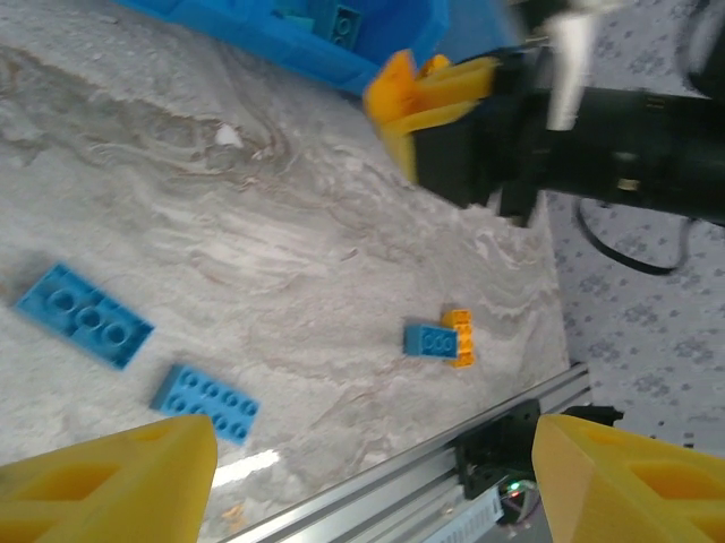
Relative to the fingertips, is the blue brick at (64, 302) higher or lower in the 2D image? The blue brick at (64, 302) is higher in the 2D image.
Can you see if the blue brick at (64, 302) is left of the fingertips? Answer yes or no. Yes
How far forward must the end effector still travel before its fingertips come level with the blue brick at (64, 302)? Around 13.8 centimetres to go.
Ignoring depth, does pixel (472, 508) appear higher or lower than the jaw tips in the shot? Pixel (472, 508) is lower in the shot.
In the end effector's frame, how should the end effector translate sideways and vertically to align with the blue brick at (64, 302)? Move 16.8 centimetres left and 4.7 centimetres down.
